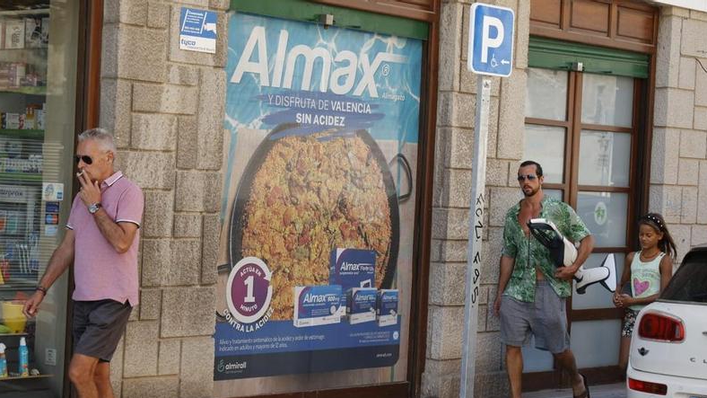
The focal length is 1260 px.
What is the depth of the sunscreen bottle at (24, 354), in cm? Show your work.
Endpoints: (22, 336), (23, 376)
Real size ~ 26.1 cm
Size in pixels = sqrt((23 - 22)**2 + (376 - 336)**2) = 40 px
Distance from the camera = focal length * real size / size in pixels = 1260 * 26.1 / 40 = 822.1 cm
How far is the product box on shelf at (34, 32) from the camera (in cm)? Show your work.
Endpoints: (35, 18), (35, 47)
Real size ~ 19.0 cm
Size in pixels = 47 - 18 = 29 px
Distance from the camera = focal length * real size / size in pixels = 1260 * 19.0 / 29 = 825.5 cm
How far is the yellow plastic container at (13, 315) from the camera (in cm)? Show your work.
Endpoints: (14, 300), (14, 333)
Real size ~ 20.9 cm
Size in pixels = 333 - 300 = 33 px
Distance from the camera = focal length * real size / size in pixels = 1260 * 20.9 / 33 = 798.0 cm
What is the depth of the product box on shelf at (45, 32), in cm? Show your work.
Endpoints: (45, 17), (43, 47)
Real size ~ 19.6 cm
Size in pixels = sqrt((45 - 43)**2 + (47 - 17)**2) = 30 px
Distance from the camera = focal length * real size / size in pixels = 1260 * 19.6 / 30 = 823.2 cm
